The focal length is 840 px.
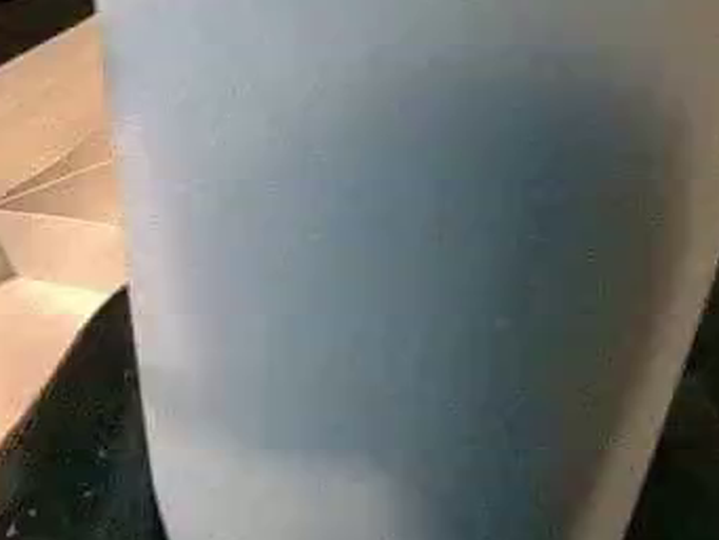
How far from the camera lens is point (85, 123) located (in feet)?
1.427

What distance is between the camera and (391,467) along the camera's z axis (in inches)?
2.25

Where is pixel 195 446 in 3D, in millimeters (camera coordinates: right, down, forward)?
(-12, 13, 62)

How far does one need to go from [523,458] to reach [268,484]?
18 mm

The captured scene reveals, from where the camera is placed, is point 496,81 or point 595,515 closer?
point 496,81

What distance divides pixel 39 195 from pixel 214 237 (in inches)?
13.55

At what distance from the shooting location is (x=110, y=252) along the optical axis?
1.062ft

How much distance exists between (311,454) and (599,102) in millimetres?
29

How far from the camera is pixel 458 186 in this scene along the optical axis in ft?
0.156

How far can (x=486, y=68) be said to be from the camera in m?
0.045

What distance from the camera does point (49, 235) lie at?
1.089ft

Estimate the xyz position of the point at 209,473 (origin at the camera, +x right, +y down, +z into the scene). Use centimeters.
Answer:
(-1.1, 1.5, 6.2)

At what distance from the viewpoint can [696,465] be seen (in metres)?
0.071

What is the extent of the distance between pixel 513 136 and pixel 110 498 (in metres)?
0.040

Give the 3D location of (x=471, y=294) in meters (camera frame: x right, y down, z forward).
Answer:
(0.007, 0.001, 0.051)

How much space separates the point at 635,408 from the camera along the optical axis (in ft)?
0.205

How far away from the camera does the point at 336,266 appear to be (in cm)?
5.0

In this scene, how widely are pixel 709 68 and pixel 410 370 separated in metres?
0.025

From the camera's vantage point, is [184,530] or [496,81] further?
[184,530]
